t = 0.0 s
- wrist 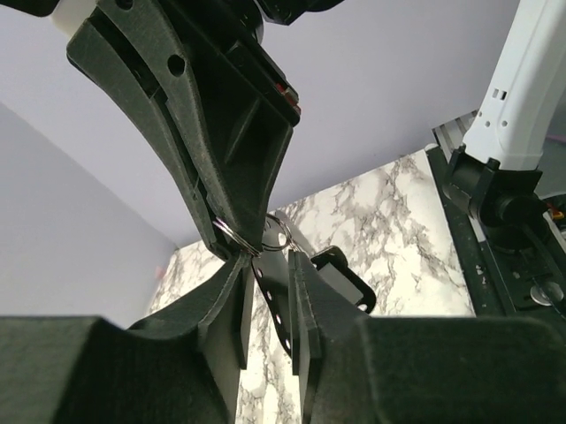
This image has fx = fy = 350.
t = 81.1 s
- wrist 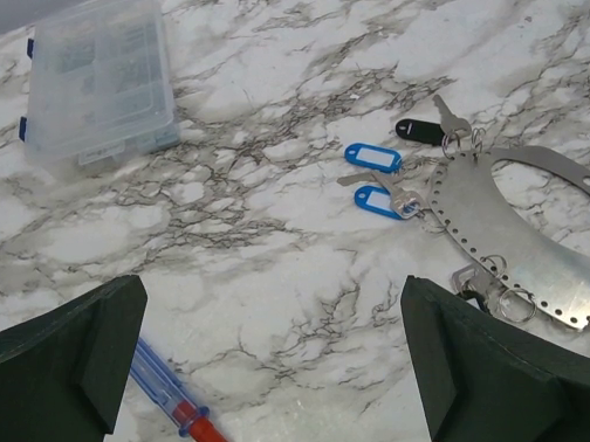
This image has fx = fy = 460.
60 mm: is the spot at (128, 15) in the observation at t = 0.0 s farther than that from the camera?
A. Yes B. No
A
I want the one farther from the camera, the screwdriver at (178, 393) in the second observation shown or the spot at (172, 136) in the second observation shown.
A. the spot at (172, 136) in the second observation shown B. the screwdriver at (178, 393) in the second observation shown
A
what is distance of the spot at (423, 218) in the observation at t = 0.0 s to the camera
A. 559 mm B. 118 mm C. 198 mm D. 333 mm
A
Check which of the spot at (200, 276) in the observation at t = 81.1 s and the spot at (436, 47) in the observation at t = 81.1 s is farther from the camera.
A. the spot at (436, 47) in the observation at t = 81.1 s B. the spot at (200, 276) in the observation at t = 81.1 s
A
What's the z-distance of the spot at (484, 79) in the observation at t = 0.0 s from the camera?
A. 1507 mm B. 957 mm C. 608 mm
C
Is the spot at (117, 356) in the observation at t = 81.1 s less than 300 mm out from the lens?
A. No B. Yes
B
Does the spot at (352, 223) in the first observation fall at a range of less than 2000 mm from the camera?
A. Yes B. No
A
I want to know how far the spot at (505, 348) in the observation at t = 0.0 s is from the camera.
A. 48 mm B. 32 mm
B
